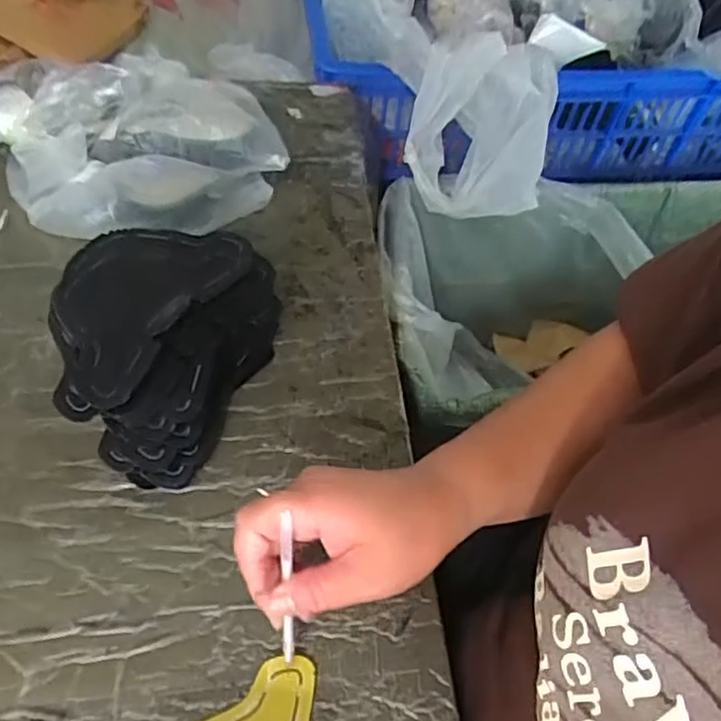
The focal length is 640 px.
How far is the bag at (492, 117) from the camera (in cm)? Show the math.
Opposite edges: (480, 33), (480, 217)
Physical span ≈ 20.4 cm
Span in pixels = 217 - 33 = 184 px
Distance from the camera = focal length · physical span / span in pixels = 640 · 20.4 / 184 = 71.0 cm
